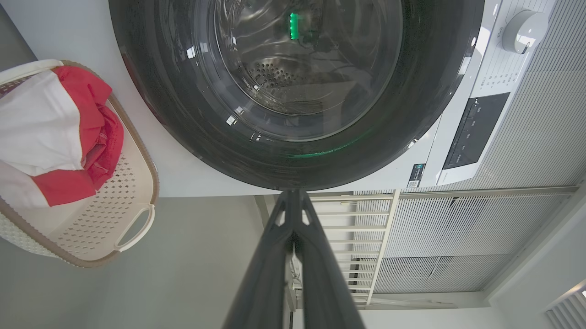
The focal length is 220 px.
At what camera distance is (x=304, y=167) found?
1.437ft

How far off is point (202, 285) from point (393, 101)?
1.033m

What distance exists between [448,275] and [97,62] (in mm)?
2920

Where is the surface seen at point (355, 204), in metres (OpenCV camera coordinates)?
(0.493, 0.239, 1.792)

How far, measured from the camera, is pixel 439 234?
189.7cm

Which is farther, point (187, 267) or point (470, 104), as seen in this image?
point (187, 267)

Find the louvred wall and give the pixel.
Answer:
[527,137]

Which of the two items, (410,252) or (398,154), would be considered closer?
(398,154)

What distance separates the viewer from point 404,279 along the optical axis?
229.5cm

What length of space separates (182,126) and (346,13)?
312 mm

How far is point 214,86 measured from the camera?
0.383 m

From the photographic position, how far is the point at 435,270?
7.116 feet

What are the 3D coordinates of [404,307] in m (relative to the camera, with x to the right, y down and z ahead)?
(1.187, 1.431, 2.333)

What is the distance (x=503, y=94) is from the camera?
14.48 inches

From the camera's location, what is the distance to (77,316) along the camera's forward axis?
1.402 ft

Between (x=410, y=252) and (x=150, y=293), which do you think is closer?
(x=150, y=293)

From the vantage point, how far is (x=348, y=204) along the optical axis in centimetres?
180.1

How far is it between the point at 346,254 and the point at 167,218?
1.766m
